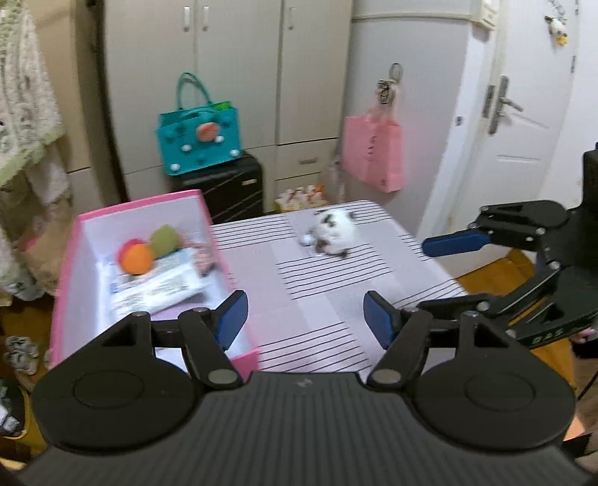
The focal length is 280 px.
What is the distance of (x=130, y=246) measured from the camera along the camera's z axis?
0.37m

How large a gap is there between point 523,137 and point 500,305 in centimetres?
120.0

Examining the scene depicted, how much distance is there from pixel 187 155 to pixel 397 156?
773mm

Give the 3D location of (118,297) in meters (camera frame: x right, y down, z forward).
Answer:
(-0.242, 0.087, 0.306)

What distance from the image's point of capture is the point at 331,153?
144.2 cm

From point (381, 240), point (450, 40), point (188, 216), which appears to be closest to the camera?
point (188, 216)

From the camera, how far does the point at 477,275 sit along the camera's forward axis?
140.0 centimetres

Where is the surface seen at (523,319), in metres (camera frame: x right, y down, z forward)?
(0.130, 0.052, 0.120)

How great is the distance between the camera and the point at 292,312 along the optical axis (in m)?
0.39

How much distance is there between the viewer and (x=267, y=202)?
143.9cm

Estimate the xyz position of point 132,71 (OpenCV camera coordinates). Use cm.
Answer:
(-62.2, -59.0, 76.7)

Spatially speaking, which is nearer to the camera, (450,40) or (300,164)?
(450,40)

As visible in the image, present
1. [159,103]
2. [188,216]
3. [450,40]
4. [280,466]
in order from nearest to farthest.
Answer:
[280,466]
[188,216]
[450,40]
[159,103]

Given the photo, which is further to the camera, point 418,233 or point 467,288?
point 467,288

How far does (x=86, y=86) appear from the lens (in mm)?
807

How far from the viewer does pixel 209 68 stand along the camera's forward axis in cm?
91.3

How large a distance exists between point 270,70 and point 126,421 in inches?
48.36

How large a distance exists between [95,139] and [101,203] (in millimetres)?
308

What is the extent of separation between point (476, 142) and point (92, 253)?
3.709 ft

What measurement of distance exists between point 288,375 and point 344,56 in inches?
54.70

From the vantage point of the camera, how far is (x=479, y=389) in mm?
48

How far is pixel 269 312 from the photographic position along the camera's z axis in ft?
1.25

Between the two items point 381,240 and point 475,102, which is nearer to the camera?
point 381,240
